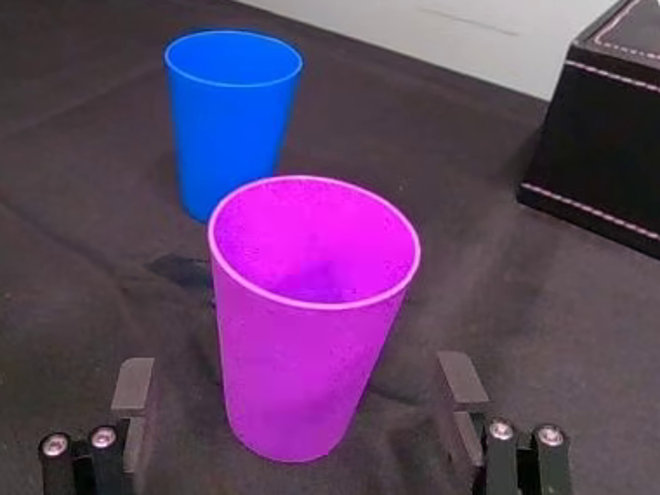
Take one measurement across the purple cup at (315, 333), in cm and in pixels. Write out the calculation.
Actual span ~ 9.4 cm
Endpoints: (315, 178), (315, 459)
Span in pixels = 459 - 178 = 281 px
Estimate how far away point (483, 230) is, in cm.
35.3
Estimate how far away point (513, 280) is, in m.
0.320
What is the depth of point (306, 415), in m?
0.209
